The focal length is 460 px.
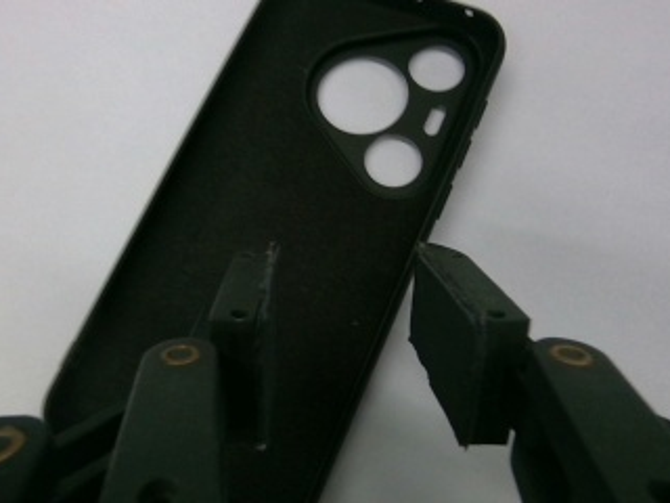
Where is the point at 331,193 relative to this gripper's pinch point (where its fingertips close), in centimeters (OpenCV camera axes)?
(-0.3, -2.4, 2.8)

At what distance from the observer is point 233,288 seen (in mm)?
80

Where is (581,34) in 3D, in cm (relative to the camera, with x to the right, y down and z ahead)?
(7.9, -7.0, 15.2)

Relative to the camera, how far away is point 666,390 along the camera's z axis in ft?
0.411

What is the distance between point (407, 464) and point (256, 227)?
7.9 cm

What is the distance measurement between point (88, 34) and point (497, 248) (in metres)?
0.158

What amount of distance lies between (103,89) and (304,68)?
7.1 centimetres

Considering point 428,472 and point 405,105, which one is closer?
point 428,472

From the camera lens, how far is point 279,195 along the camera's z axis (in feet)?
0.464

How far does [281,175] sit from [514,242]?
0.238 ft

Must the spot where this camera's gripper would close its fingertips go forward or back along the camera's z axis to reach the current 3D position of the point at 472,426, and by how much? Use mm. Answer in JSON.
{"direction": "back", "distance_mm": 37}

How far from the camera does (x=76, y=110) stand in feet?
0.497

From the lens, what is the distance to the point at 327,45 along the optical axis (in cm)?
15.2

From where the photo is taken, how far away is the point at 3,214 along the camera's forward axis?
0.470 feet

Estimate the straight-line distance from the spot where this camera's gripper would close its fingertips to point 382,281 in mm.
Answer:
24

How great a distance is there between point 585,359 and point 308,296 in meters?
0.079

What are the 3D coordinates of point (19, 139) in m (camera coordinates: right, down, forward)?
(-0.109, -0.039, 0.149)

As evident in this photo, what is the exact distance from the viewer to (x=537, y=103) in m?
0.146

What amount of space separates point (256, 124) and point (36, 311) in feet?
0.298

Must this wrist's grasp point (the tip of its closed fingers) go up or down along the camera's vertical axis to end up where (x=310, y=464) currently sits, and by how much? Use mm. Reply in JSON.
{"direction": "down", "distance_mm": 51}

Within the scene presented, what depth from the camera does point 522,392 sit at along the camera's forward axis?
0.069 metres

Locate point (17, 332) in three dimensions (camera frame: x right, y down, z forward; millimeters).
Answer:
(-98, 25, 134)

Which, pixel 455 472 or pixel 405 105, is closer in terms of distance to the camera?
pixel 455 472

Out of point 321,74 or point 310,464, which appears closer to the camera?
point 310,464

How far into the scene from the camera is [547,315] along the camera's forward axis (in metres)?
0.131
